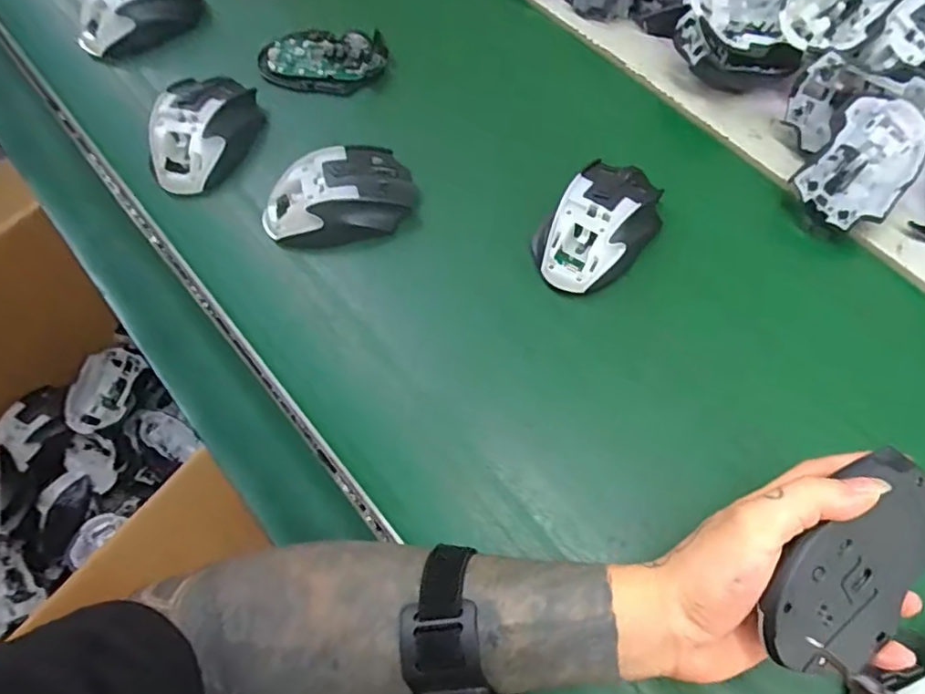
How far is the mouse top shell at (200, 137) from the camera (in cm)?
49.1
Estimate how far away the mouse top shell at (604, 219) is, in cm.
43.8
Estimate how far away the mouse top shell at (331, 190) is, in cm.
45.7
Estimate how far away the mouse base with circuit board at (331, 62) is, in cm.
52.7
